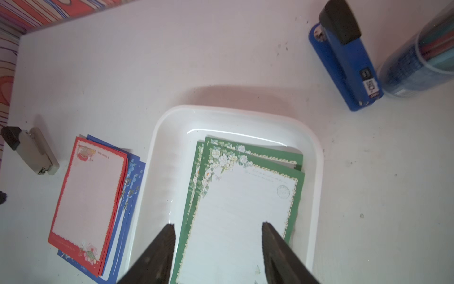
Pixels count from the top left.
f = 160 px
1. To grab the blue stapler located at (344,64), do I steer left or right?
Right, I think.
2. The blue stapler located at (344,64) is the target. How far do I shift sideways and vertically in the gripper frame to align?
The in-plane displacement from the gripper axis to the blue stapler located at (344,64) amounts to 7.4 inches to the right and 3.1 inches up.
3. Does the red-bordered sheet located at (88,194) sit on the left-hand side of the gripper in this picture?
yes
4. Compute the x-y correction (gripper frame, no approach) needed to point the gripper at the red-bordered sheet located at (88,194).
The gripper should go 12.4 inches to the left and 7.3 inches down.
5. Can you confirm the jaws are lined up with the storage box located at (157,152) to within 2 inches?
no
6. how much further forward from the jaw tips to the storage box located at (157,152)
About 6.8 inches.
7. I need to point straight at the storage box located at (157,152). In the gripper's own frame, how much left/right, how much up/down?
In the end effector's frame, pointing the fingers straight at the storage box located at (157,152) calls for a shift of 4.2 inches to the left and 1.9 inches down.
